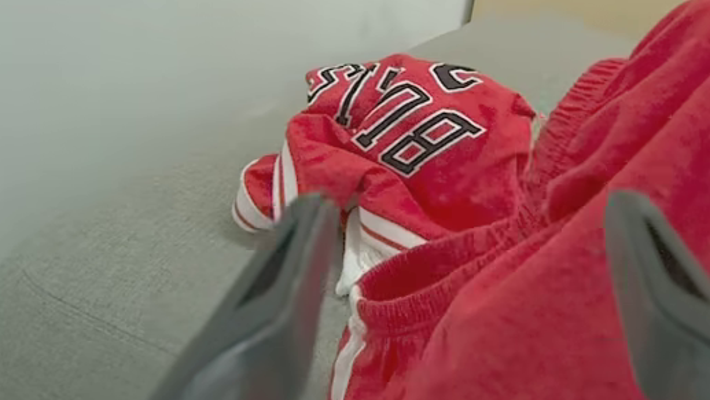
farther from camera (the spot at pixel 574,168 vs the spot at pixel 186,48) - The spot at pixel 186,48
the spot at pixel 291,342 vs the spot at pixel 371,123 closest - The spot at pixel 291,342
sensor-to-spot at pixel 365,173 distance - 0.403m
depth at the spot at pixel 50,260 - 0.452m
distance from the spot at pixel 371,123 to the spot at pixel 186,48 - 0.503m
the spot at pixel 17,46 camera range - 0.663m
